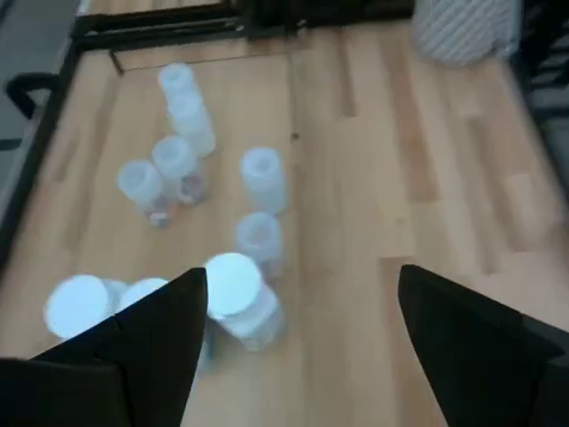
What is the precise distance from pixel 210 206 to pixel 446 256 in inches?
12.09

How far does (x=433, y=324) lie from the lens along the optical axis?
8.9 centimetres

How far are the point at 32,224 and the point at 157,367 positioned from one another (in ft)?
1.862

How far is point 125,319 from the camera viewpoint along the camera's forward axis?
7.1cm

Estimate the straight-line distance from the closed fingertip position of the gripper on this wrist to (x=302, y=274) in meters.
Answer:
0.363

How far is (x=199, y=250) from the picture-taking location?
1.618 feet

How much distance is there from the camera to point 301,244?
488mm

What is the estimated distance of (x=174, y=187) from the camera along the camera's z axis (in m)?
0.335

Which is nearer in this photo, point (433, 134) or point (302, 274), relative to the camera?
point (302, 274)

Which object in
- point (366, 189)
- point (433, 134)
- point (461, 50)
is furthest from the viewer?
point (461, 50)

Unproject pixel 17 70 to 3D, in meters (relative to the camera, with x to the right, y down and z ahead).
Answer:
(-1.444, -0.773, 1.996)

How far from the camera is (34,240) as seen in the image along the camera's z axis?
0.515 m

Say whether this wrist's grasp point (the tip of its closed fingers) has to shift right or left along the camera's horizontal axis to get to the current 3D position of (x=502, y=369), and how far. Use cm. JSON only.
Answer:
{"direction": "right", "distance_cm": 3.3}

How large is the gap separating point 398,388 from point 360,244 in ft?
0.546

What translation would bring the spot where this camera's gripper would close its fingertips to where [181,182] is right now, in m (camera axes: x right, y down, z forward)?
(-0.096, -0.048, 0.225)

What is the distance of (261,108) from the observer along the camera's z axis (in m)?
0.608

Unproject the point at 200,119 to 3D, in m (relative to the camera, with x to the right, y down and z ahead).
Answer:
(-0.083, -0.093, 0.375)

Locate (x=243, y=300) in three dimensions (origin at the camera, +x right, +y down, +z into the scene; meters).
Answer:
(-0.024, 0.050, 0.221)

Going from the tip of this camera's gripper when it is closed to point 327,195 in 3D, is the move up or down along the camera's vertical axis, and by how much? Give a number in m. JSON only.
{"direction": "up", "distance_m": 0.045}

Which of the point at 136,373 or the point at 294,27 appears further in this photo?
the point at 294,27

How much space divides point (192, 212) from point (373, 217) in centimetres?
24.2

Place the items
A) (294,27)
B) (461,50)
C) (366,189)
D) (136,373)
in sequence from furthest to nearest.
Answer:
(294,27)
(461,50)
(366,189)
(136,373)

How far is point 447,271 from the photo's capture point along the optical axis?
1.509ft

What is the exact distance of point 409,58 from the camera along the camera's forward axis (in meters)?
0.639

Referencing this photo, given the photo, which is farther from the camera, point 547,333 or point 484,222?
point 484,222

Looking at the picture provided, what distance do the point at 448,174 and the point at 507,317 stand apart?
48.9 centimetres

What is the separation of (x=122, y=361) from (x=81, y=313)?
0.636ft
